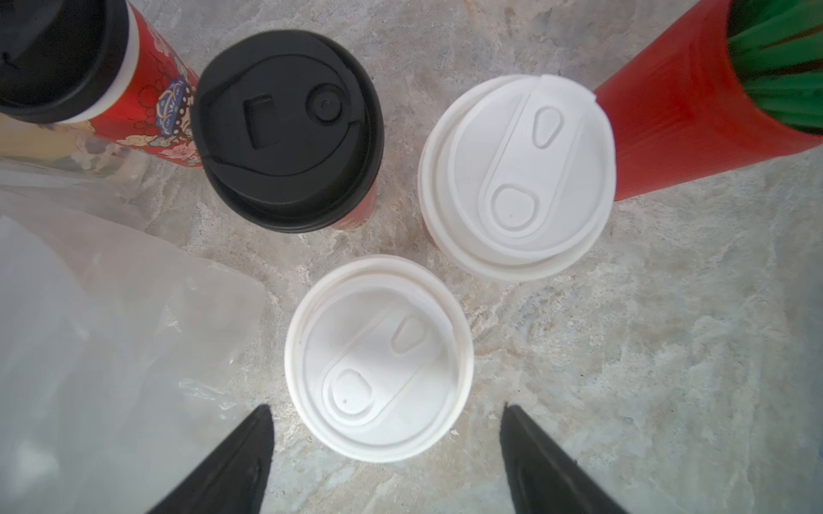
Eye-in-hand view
left or right of the jaws: the white-lidded cup near [518, 174]
Answer in a sentence.
For alignment with the white-lidded cup near [518, 174], the direction of travel is right.

Compared with the jaws, is the black-lidded cup near [287, 116] on the left or the right? Answer in a sentence.
The lateral correction needed for the black-lidded cup near [287, 116] is to the left.

In the approach direction, what's the distance between the fingertips and the black-lidded cup near [287, 116]? No need to be exact. Answer in a sentence.
Depth-wise, along the approach, the black-lidded cup near [287, 116] lies in front of the fingers by 8 cm.

What forward advance puts the fingertips level with the white-lidded cup near [518, 174]? No need to be exact. Answer in a sentence.
The remaining forward travel before the fingers are even with the white-lidded cup near [518, 174] is 7 cm.

Compute the up-down displacement of the white-lidded cup near [518, 174] from the gripper's pointing axis in the gripper frame. No need to be exact. Answer in a sentence.
In the gripper frame, the vertical correction needed to align with the white-lidded cup near [518, 174] is 6 cm up.

